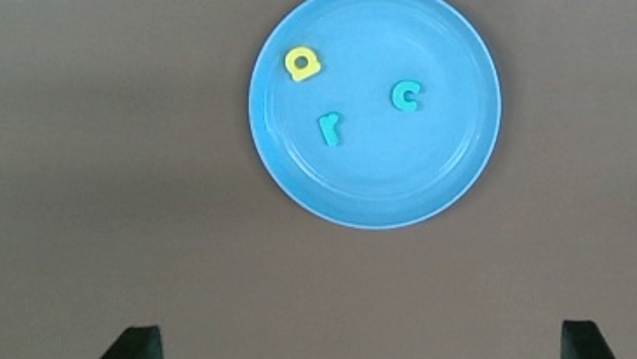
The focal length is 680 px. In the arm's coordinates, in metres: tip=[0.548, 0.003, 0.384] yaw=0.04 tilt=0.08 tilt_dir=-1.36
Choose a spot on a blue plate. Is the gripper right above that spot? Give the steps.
Blue plate: at (375, 86)
Going straight down, the gripper lands at: (390, 83)
Gap right in the image ≈ -0.012 m
Gap up in the image ≈ -0.003 m
Image right, in the arm's axes = (cos(yaw), sin(yaw)) = (cos(0.04), sin(0.04)) = (0.999, 0.040)
Image up, in the arm's axes = (-sin(yaw), cos(yaw)) = (-0.040, 0.999)
Move = gap right · image right + gap up · image up = -0.012 · (0.999, 0.040) + (-0.003) · (-0.040, 0.999) = (-0.012, -0.003) m
Goal = tip + move = (0.548, 0.003) + (-0.012, -0.003) = (0.536, 0.000) m
Distance to move = √((-0.012)² + (-0.003)²) = 0.012 m
Lined up (within 0.02 m)? 0.012 < 0.02, so yes
